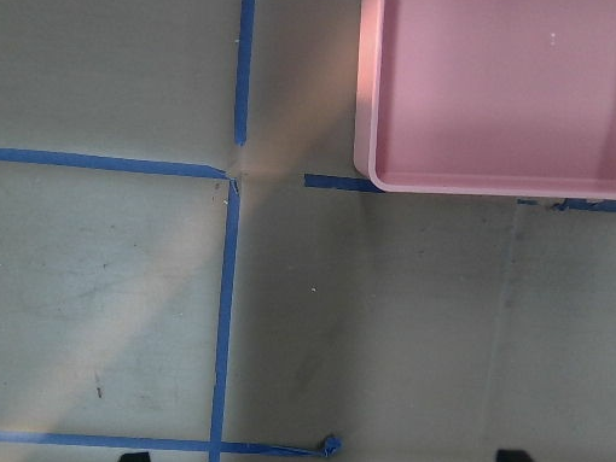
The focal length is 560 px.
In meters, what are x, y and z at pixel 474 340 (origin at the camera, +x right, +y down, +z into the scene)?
(0.145, 0.097, 0.495)

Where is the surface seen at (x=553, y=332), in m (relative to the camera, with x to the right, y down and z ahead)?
(0.217, 0.090, 0.502)

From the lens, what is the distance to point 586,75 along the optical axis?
1.550 feet

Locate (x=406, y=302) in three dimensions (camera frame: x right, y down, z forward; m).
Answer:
(0.084, 0.061, 0.484)

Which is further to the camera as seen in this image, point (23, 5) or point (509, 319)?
point (509, 319)

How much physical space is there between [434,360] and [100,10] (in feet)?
1.298

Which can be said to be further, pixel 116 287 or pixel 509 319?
pixel 509 319

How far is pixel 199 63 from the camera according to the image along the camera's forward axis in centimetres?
44.2

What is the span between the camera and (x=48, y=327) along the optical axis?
45.4cm

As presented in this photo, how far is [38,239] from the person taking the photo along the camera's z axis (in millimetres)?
445

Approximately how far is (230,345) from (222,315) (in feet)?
0.090

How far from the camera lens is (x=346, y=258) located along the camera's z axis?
0.474 metres

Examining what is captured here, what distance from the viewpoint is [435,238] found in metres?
0.479

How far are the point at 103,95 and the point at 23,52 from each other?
67mm

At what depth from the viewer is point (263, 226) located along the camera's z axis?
463 millimetres

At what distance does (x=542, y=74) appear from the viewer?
0.468 metres

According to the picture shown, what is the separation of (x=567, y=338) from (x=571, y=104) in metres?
0.202

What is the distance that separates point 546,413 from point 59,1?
0.536 metres

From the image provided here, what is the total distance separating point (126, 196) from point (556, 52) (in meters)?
0.365

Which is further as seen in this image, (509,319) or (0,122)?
(509,319)

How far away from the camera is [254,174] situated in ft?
1.499
